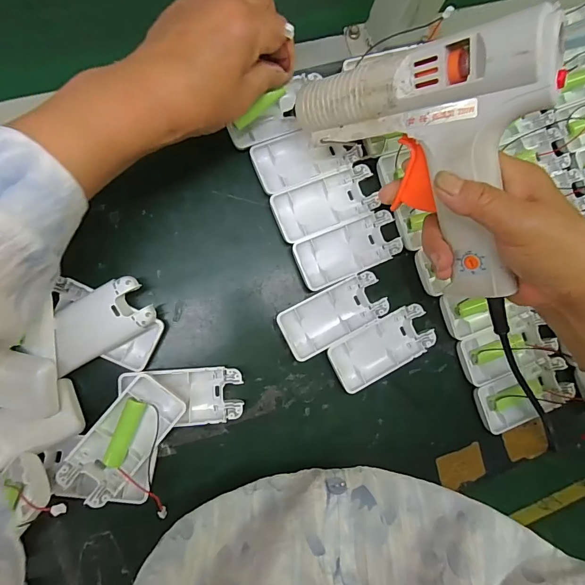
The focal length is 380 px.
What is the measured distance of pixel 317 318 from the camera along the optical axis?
1.097 ft

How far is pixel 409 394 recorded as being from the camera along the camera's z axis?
347 mm

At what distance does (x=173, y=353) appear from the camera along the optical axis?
1.036 feet

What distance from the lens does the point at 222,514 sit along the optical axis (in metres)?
0.248

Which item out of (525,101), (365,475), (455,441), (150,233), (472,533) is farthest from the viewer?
(455,441)

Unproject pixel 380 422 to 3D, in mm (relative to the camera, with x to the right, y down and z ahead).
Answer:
(79, 117, 340)

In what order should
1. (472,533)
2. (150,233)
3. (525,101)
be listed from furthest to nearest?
(150,233) > (472,533) > (525,101)

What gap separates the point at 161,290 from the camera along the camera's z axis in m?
0.317

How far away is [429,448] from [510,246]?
0.212 m

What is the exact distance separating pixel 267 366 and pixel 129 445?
12.1 centimetres

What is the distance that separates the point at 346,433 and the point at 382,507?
3.26 inches

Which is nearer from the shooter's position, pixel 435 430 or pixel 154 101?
pixel 154 101

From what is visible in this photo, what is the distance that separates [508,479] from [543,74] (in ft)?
4.622

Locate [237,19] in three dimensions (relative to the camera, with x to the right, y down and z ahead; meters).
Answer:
(-0.032, -0.159, 0.218)

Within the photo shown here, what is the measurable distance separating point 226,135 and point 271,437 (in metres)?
0.263

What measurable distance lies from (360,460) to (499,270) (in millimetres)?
199

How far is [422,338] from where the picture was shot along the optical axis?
1.111 feet

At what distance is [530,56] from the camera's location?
0.187 meters

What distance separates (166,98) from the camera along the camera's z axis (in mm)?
212

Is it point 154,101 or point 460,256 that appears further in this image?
point 460,256

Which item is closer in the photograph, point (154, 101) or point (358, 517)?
point (154, 101)

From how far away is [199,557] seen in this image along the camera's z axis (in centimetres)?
21.5

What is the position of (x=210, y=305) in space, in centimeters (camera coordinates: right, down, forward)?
(-7.0, 1.2, 32.2)
